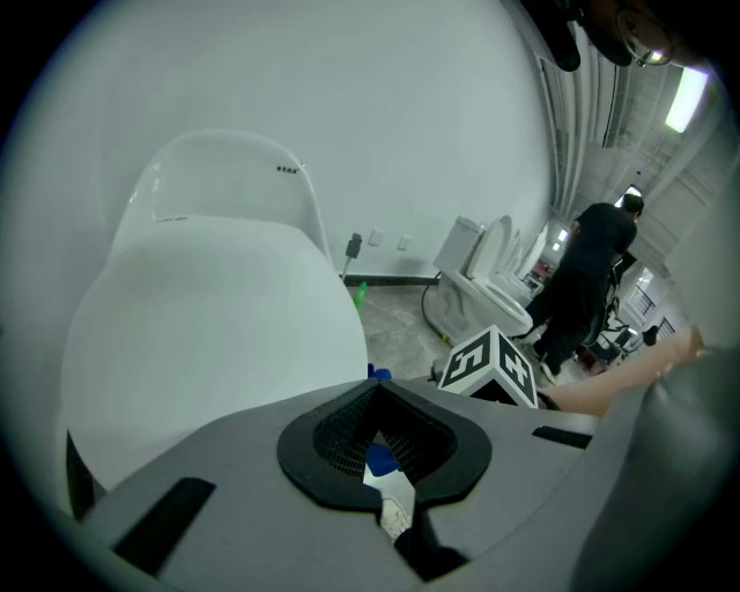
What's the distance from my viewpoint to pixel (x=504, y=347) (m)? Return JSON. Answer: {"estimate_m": 0.125}
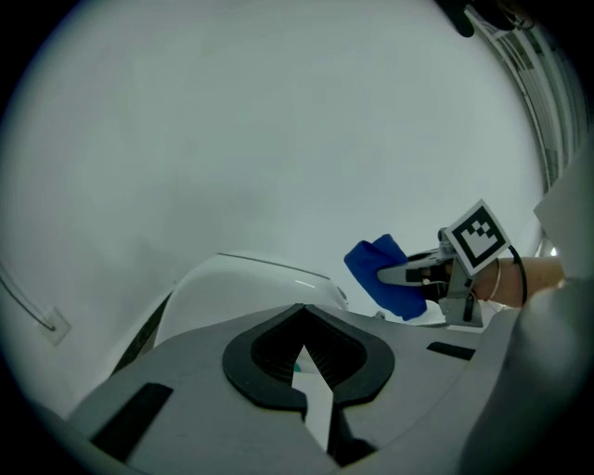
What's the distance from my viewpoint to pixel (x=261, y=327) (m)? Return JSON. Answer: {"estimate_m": 0.072}
